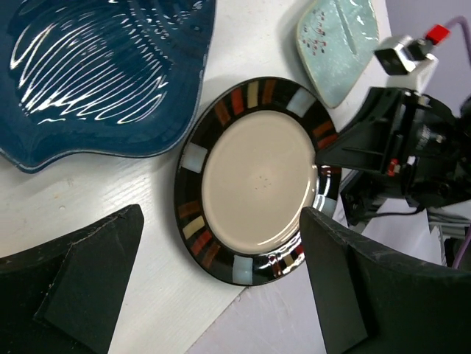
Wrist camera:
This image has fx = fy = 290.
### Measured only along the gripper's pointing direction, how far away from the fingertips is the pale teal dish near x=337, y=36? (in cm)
35.9

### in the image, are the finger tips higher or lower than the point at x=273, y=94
lower

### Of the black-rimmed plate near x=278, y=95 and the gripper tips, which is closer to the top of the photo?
the black-rimmed plate near x=278, y=95

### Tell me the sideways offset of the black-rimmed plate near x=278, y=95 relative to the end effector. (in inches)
right by 2.3

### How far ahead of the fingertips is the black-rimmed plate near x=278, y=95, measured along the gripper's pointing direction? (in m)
0.196

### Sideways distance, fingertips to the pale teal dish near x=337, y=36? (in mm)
right by 164

